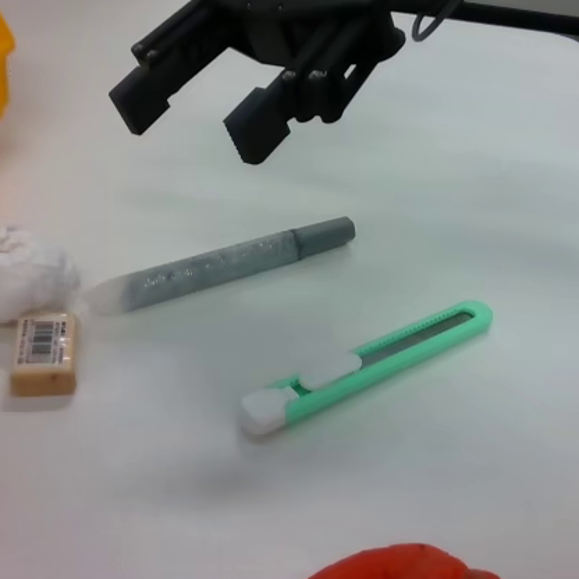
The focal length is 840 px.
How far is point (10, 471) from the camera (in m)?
0.281
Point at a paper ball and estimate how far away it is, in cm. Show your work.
Position in the image: (10, 272)
Endpoints: (16, 226), (16, 319)
Span in pixels = 319 - 226 = 93 px
Real span ≈ 3.7 cm
Distance from the camera = focal length · real span / span in pixels = 840 · 3.7 / 93 = 33.4 cm
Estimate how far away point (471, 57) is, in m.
0.599
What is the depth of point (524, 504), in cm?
29.2
